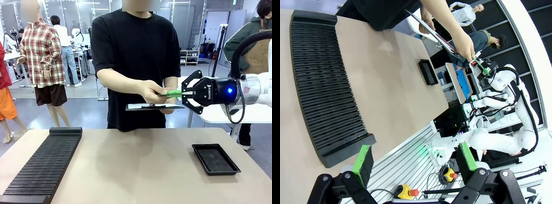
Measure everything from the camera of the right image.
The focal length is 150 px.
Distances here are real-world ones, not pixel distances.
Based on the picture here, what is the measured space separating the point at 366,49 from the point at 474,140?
78.7cm

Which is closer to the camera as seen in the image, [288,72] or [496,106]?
[288,72]

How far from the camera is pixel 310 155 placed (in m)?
0.30

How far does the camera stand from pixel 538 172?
1.536 feet

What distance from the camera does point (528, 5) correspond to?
9.436ft

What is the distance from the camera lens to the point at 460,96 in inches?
82.36

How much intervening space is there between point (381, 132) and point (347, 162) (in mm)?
186

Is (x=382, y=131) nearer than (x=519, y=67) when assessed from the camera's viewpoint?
Yes

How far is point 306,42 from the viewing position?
1.167 feet

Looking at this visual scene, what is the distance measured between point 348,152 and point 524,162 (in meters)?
3.57

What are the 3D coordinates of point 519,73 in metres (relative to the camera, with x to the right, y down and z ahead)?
(3.113, -0.931, 3.826)

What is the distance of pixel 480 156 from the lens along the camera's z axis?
209.3cm

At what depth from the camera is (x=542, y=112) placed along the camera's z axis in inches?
144.76

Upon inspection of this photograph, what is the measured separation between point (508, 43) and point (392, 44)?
4.37 metres

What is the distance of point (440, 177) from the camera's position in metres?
1.04

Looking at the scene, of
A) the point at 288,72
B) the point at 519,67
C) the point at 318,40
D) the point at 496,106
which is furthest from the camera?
the point at 519,67

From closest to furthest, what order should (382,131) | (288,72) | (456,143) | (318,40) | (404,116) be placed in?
(288,72)
(318,40)
(382,131)
(404,116)
(456,143)

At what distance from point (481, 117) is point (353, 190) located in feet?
9.04

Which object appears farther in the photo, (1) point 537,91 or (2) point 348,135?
(1) point 537,91

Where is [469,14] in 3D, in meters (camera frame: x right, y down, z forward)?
(1.025, -1.711, 2.452)

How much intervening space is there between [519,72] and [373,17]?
15.149 feet

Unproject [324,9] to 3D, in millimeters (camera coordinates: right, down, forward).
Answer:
(-1100, -1141, 1354)

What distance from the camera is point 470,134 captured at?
38.01 inches
